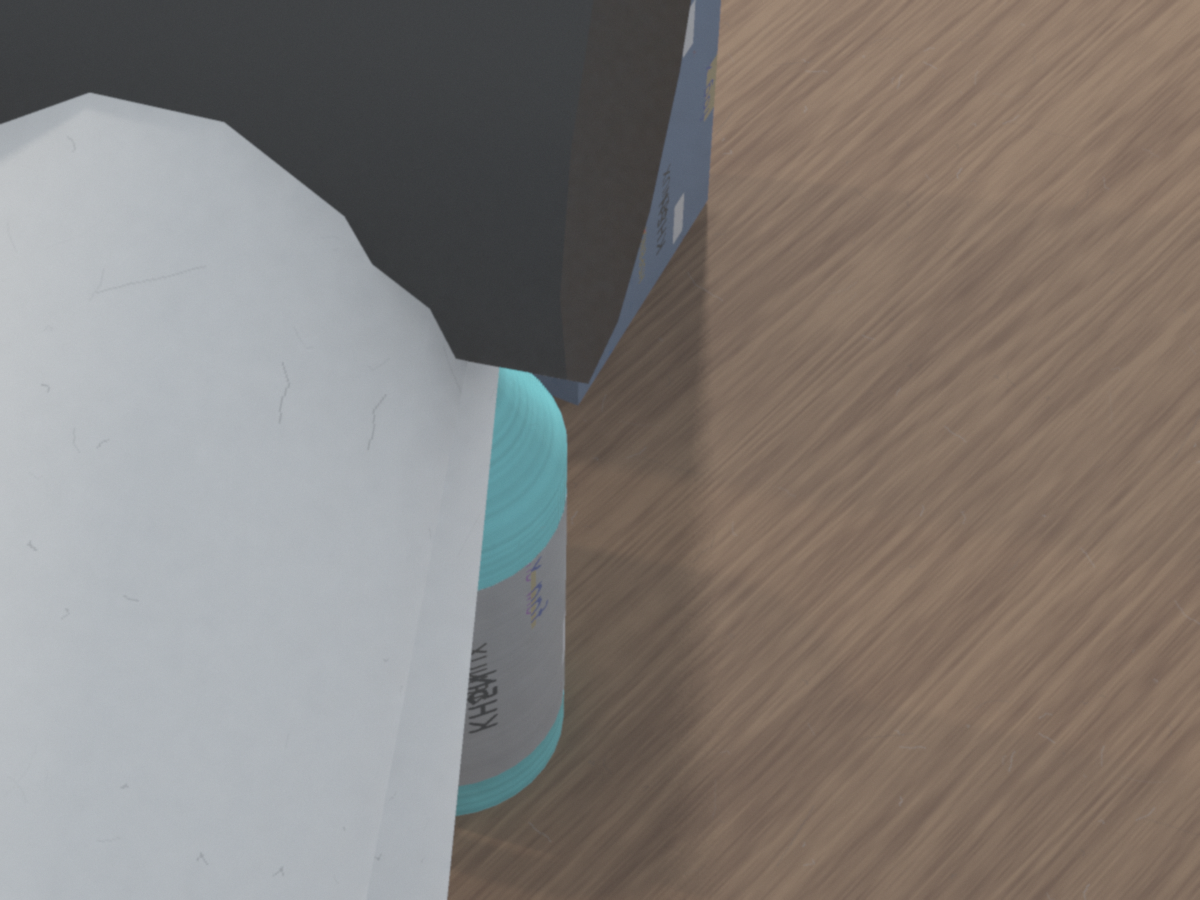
- What's the z-distance of pixel <203, 471> from the camera? No need to be exact. Write numbers in words.
- Thirty-nine centimetres.
- Check whether the distance from the camera to pixel <181, 803> is below 78 centimetres. (yes/no)
- Yes.
- Between pixel <1118, 715> and pixel <219, 588>, which is nearer the lens?
- Pixel <219, 588>.
- Depth reading at pixel <497, 619>? No need to be exact. Write numbers in words.
- Seventy-four centimetres.
- Camera-to-pixel <271, 355> range? No need to be exact. Write numbers in words.
- Thirty-nine centimetres.
- Could you check if pixel <72, 693> is closer to the camera than 20 centimetres? (yes/no)
- No.
- what's the real distance pixel <219, 588> to pixel <497, 619>
No need to be exact. Write numbers in words.
- Thirty-six centimetres.
